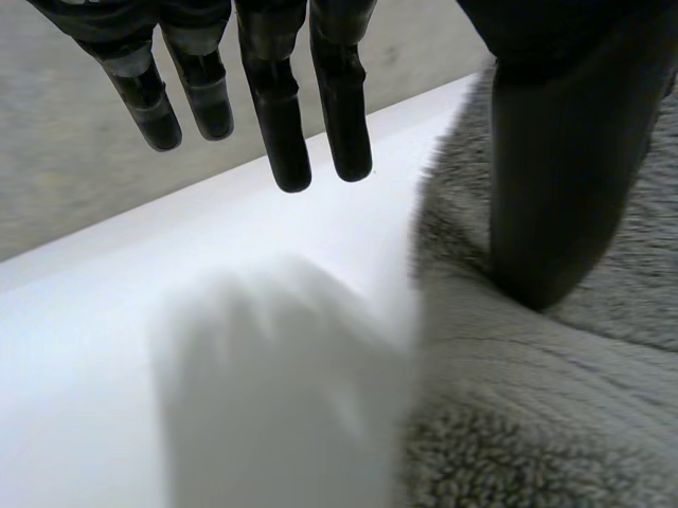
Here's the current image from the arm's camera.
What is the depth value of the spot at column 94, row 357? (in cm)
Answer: Estimated at 26.9 centimeters.
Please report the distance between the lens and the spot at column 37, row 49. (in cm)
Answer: Estimated at 43.9 centimeters.
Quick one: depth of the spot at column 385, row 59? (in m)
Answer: 0.636 meters from the camera.
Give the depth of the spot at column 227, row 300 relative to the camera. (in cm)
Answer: That's 28.9 centimeters.
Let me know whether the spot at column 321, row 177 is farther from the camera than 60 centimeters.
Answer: no
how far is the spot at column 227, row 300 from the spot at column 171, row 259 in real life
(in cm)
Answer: Just about 10.8 centimeters.
